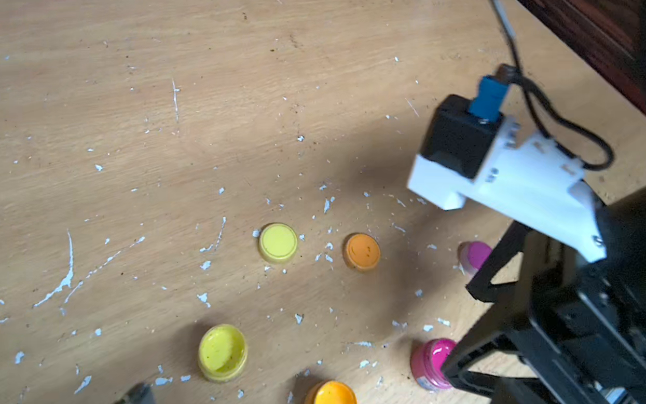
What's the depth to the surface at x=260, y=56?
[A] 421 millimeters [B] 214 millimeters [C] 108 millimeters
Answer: [A]
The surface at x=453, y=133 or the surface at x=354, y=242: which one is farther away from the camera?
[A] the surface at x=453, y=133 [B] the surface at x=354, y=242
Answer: [B]
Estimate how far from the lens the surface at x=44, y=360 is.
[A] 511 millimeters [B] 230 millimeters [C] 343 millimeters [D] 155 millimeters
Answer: [B]
